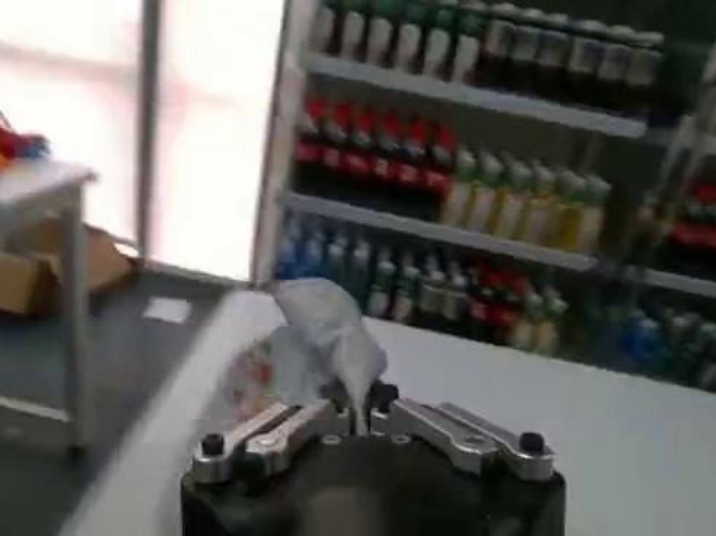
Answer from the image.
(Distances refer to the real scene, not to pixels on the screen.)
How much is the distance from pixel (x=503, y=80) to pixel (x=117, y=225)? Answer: ~1.66 meters
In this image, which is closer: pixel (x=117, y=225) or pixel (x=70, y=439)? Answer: pixel (x=70, y=439)
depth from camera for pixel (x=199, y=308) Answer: ~2.00 meters
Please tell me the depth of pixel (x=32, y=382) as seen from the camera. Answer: ~1.41 meters
